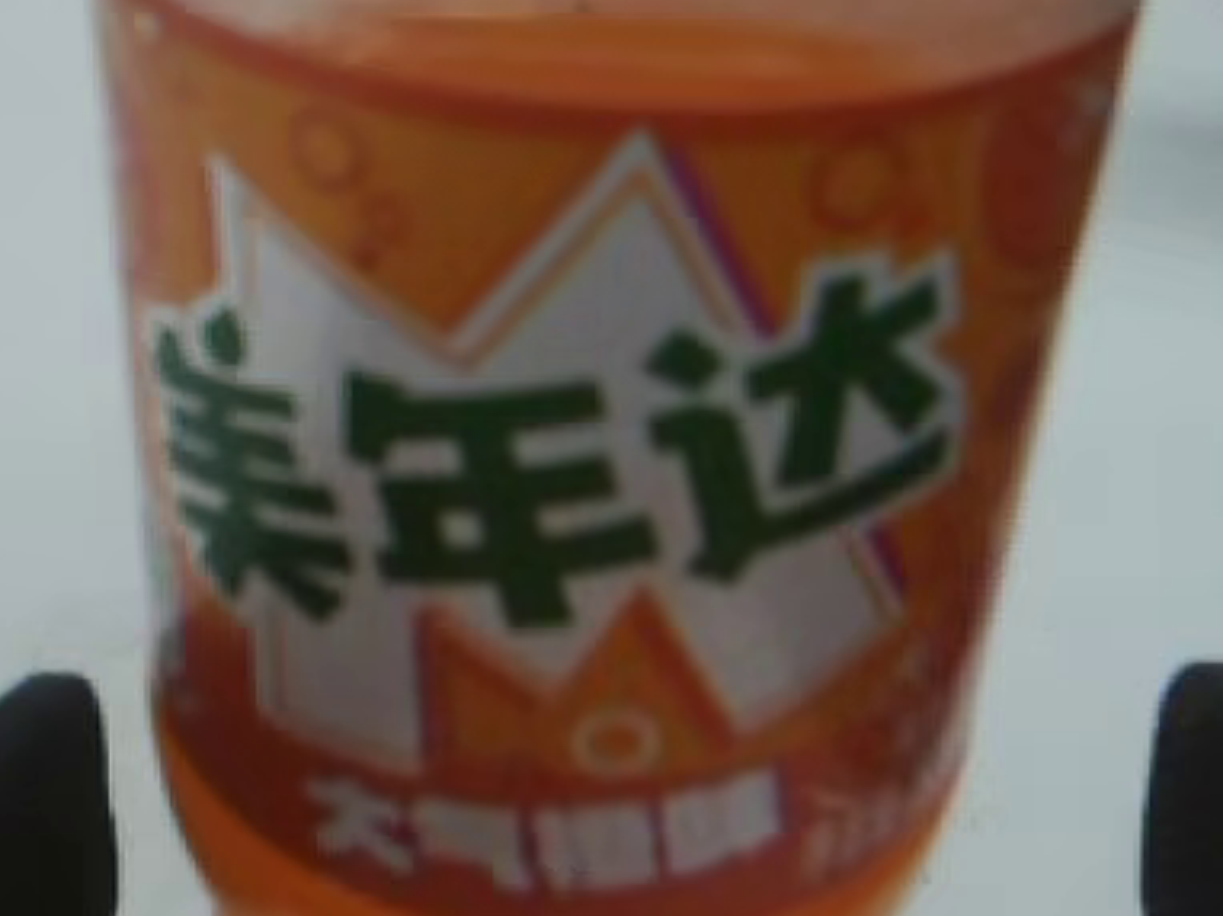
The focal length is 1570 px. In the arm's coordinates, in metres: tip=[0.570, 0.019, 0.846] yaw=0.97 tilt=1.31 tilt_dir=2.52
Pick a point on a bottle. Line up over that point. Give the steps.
Bottle: at (597, 433)
Going straight down, the gripper lands: below the image
Offset right in the image ≈ -0.006 m
Offset up in the image ≈ -0.020 m, after correcting for the viewing angle (in raw pixels, the point is above the landing spot)
Image right, in the arm's axes = (cos(yaw), sin(yaw)) = (cos(0.97), sin(0.97)) = (0.565, 0.825)
Image up, in the arm's axes = (-sin(yaw), cos(yaw)) = (-0.825, 0.565)
Move = offset right × image right + offset up × image up = -0.006 × (0.565, 0.825) + (-0.020) × (-0.825, 0.565) = (0.013, -0.016) m
Goal = tip + move = (0.570, 0.019) + (0.013, -0.016) = (0.583, 0.003) m
Distance to move = √(0.013² + (-0.016)²) = 0.021 m
Already lined up (within 0.02 m)? 0.021 ≥ 0.02, so no
